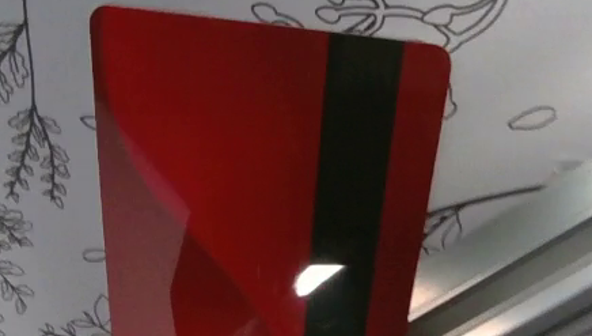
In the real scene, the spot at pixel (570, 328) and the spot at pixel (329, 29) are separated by 6.5 centimetres, point to point.
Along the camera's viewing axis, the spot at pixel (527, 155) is 8.8 centimetres out.
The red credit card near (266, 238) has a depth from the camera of 9.9 centimetres.
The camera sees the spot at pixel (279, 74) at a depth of 9.0 centimetres.
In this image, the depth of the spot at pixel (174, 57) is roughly 9.2 centimetres.
